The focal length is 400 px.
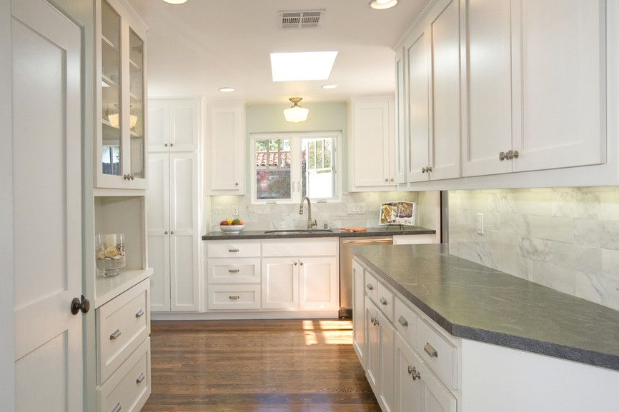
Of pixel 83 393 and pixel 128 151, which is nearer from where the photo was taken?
pixel 83 393

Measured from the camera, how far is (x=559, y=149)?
1.22m

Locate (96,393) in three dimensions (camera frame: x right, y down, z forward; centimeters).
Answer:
(-94, 83, 175)

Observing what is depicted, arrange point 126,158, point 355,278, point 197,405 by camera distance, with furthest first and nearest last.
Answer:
point 355,278 > point 197,405 > point 126,158

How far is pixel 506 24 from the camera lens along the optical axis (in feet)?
4.93

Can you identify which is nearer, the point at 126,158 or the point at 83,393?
the point at 83,393

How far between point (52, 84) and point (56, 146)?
0.72 feet

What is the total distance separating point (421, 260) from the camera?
251 cm

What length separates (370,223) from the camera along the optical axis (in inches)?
193

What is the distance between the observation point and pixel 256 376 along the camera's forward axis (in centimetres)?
295

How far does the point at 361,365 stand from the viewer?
3061mm

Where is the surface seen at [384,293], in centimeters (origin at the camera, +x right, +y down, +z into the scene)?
(41, 47, 222)

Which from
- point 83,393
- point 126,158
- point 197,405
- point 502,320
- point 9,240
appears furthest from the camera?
point 197,405

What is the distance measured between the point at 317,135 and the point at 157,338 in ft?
9.43

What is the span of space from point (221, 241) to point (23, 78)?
317 centimetres

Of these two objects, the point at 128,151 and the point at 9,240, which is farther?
the point at 128,151

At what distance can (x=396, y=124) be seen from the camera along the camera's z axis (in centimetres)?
303

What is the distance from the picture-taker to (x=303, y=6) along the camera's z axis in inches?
91.5

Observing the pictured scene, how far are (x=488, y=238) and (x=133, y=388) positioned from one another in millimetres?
2145

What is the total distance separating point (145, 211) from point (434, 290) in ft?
5.64

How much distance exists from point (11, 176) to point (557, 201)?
6.27 feet

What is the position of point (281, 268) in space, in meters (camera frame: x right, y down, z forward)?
(-0.30, 0.68, 4.33)

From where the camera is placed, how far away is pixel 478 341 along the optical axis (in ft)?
4.11
